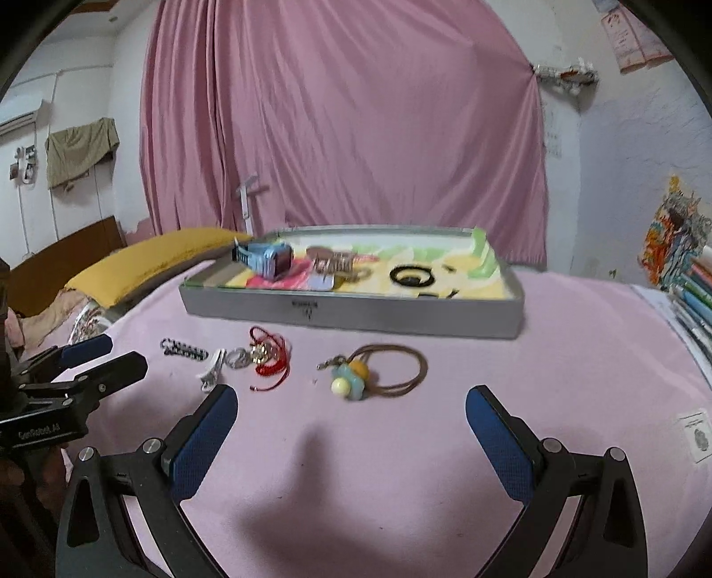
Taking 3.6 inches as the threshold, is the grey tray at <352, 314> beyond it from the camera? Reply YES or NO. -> YES
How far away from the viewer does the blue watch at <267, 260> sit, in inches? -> Approx. 12.4 inches
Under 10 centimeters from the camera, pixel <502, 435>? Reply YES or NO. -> YES
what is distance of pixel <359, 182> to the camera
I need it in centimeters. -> Approx. 119.3 centimeters
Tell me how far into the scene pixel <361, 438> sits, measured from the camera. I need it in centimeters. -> Approx. 14.1 centimeters
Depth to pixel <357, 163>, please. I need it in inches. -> Approx. 45.2 inches
